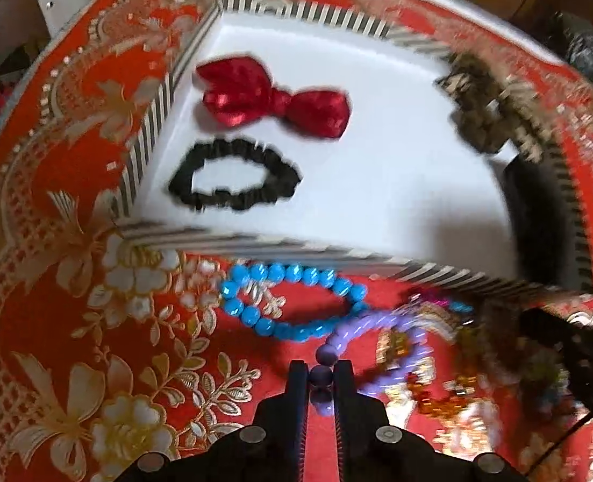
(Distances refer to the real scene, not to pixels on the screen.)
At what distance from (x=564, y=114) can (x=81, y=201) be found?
57.5 centimetres

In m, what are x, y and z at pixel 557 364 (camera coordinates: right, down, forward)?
(0.196, 0.087, 0.178)

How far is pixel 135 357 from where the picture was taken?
150 millimetres

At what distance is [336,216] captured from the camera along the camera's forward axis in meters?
0.20

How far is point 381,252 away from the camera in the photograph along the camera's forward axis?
194 mm

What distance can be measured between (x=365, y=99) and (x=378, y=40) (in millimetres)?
80

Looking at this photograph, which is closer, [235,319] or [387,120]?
[235,319]

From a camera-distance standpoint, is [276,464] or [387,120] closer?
[276,464]

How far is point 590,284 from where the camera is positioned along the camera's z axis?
185mm

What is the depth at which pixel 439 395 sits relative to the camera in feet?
0.55

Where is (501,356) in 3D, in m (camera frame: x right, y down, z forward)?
(0.139, 0.075, 0.182)

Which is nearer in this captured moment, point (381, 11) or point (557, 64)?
point (381, 11)

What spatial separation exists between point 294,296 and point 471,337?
0.385 ft

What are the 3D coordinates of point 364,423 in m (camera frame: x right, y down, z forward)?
(0.018, 0.048, 0.078)

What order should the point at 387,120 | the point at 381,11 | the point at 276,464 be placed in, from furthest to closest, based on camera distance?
the point at 381,11
the point at 387,120
the point at 276,464

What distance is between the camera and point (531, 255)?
0.662 feet

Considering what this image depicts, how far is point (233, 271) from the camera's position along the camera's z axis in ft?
0.57

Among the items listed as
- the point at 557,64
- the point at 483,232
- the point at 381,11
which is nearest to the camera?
the point at 483,232

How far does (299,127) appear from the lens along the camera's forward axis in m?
0.21

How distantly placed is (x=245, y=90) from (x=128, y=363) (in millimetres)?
176

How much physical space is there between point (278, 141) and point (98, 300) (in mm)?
146

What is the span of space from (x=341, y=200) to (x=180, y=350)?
12.7cm

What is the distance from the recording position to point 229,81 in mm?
201
